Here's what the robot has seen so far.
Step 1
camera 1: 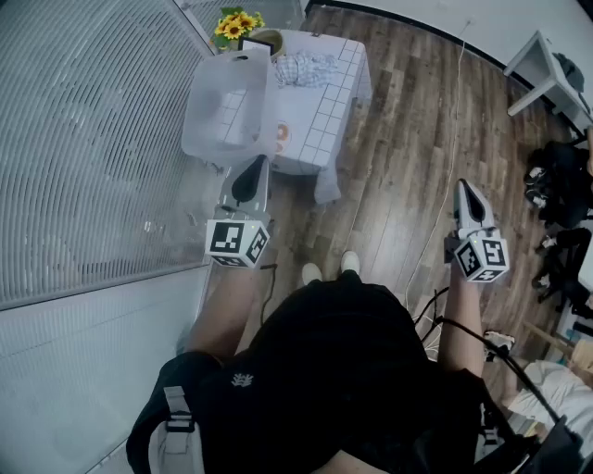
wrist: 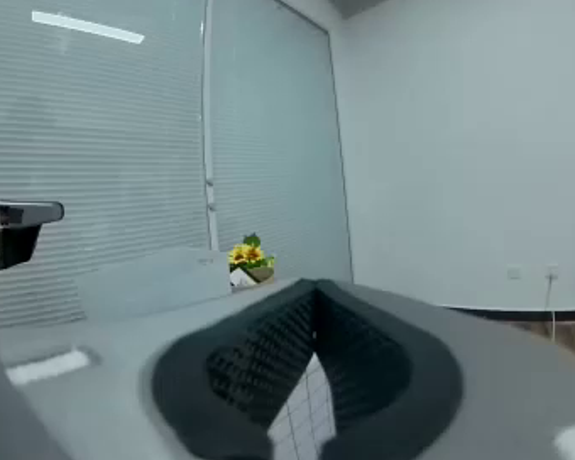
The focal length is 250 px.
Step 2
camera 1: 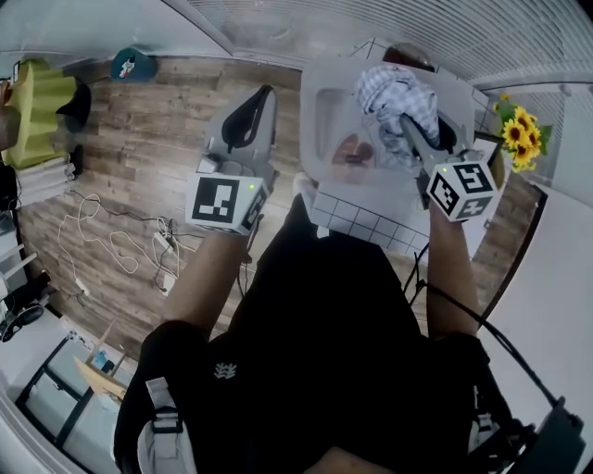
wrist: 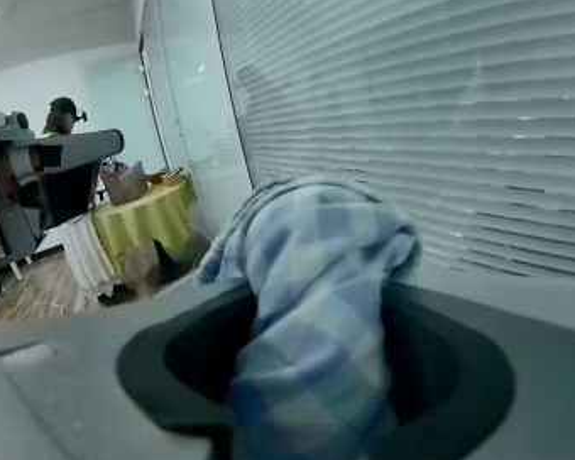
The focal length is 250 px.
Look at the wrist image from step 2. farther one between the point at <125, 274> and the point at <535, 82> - The point at <125, 274>
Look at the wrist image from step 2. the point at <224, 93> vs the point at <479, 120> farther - The point at <224, 93>
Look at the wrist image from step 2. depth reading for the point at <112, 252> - 1.74 meters
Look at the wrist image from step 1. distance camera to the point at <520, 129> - 1.17 meters
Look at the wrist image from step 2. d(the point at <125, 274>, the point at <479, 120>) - 2.44 meters
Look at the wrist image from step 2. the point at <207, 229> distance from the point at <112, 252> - 0.74 meters
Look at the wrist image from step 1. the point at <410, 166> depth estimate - 1.69 meters
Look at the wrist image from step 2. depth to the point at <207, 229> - 2.13 meters
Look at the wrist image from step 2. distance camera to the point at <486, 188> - 0.29 meters
